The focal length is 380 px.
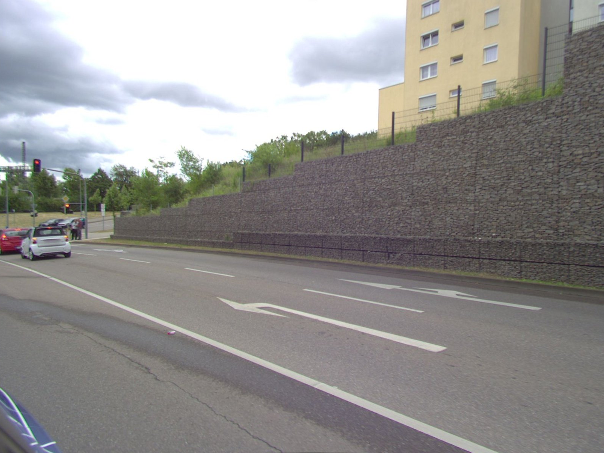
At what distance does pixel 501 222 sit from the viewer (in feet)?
31.0

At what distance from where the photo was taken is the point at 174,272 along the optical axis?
41.4ft

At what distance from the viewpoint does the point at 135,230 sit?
2915cm

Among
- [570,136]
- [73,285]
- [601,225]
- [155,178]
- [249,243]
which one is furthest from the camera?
[155,178]

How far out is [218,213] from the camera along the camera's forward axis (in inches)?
821

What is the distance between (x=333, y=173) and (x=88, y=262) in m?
11.7

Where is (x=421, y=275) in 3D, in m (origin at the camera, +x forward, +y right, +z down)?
(10.13, 3.24, 1.28)

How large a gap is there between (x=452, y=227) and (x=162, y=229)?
20560 millimetres

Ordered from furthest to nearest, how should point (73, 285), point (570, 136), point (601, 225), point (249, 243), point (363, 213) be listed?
point (249, 243) > point (363, 213) > point (73, 285) > point (570, 136) > point (601, 225)

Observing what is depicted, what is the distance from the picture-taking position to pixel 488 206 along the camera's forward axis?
9765mm

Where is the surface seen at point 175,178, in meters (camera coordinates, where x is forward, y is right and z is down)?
(32.59, -10.75, -4.02)

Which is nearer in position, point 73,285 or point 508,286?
point 508,286

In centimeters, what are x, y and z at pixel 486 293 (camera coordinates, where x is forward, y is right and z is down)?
(792, 394, 139)

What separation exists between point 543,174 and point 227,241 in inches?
578

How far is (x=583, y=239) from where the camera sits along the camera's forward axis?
814 cm

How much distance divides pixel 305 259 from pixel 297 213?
7.31 feet

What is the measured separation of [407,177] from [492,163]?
2.62 m

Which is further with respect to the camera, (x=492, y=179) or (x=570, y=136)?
(x=492, y=179)

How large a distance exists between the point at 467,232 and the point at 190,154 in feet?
87.0

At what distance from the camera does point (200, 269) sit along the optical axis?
44.8 ft

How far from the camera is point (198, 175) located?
3301 cm

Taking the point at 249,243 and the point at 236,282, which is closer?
the point at 236,282

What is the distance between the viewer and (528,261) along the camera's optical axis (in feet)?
28.6
